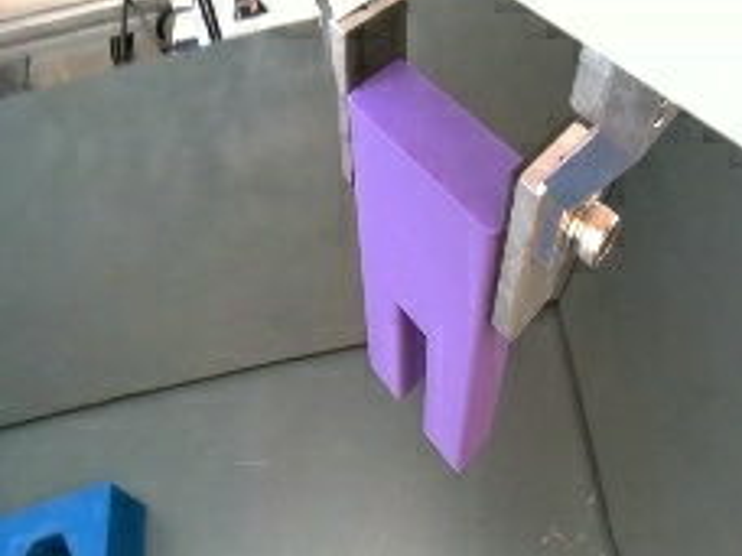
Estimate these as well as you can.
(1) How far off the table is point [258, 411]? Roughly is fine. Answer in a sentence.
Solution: It's 0 cm up.
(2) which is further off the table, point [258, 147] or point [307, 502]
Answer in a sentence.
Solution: It's point [258, 147].
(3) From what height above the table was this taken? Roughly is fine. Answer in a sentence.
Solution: The camera is at 40 cm.
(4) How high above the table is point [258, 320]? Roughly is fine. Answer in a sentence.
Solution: It's 3 cm up.
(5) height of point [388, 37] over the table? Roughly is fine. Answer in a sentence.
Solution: It's 31 cm up.
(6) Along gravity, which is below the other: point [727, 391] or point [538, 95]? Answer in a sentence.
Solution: It's point [727, 391].
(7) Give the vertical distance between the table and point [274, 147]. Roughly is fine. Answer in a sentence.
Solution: It's 12 cm up.
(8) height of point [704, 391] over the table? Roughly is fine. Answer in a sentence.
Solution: It's 7 cm up.
